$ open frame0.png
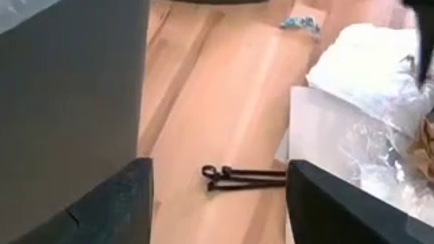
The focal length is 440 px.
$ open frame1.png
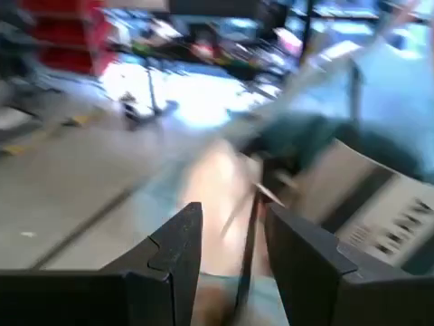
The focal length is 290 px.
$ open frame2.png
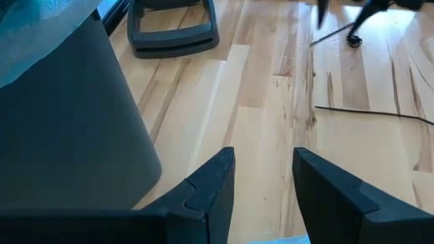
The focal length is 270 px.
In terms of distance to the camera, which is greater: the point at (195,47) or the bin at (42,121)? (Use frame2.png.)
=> The point at (195,47)
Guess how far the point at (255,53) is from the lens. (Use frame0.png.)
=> 0.464 m
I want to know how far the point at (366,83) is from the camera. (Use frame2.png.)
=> 0.472 m
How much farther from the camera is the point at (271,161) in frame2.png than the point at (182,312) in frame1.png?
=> 0.329 m
